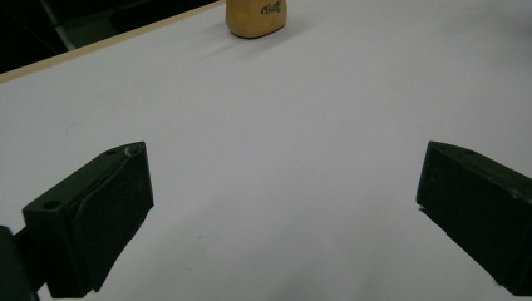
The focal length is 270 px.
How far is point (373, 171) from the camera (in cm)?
18.3
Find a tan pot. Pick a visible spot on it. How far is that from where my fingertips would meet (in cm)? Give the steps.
Where the fingertips would meet: at (290, 155), depth ≈ 11.2 cm
Tan pot: at (256, 19), depth ≈ 34.2 cm
Ahead = object depth - fingertip depth = 34.2 - 11.2 = 23.0 cm
Right of the fingertips ≈ -2.2 cm
Down from the fingertips ≈ -16.7 cm
Total distance = √(ahead² + right² + down²) = √(23.0² + (-2.2)² + (-16.7)²) = 28.5 cm
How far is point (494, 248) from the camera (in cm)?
7.0
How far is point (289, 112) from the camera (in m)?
0.238
